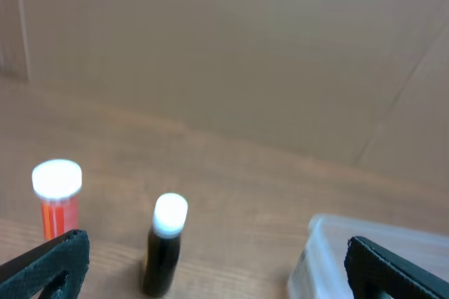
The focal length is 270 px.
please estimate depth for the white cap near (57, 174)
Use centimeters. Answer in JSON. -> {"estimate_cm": 21.4}
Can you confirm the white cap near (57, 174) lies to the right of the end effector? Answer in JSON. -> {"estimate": false}
